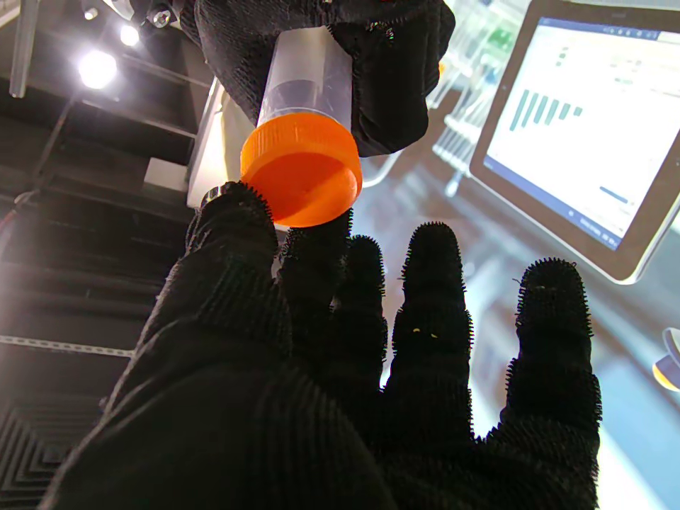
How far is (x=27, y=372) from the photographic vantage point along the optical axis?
222.6 centimetres

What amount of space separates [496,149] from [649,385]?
0.486 meters

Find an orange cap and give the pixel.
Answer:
(300,171)

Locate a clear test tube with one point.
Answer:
[306,77]

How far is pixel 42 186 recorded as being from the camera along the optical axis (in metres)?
3.238

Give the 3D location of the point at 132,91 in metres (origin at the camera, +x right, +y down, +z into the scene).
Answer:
(-2.540, -1.996, 4.622)

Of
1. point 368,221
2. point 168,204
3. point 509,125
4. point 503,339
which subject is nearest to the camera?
point 503,339

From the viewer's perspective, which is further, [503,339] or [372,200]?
[372,200]

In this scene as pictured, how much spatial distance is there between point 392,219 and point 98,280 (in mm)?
2914

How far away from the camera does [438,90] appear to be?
3.174 feet

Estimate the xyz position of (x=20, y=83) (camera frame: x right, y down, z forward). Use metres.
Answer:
(-0.880, -0.471, 1.019)

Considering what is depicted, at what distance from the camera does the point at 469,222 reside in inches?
31.95

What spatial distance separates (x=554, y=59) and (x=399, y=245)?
0.483 meters

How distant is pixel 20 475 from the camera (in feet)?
5.077

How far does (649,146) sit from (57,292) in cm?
355.2

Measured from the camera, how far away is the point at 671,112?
0.567 m

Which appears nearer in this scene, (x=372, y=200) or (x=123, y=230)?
(x=372, y=200)

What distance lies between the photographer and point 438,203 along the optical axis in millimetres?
888

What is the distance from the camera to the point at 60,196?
10.883 feet
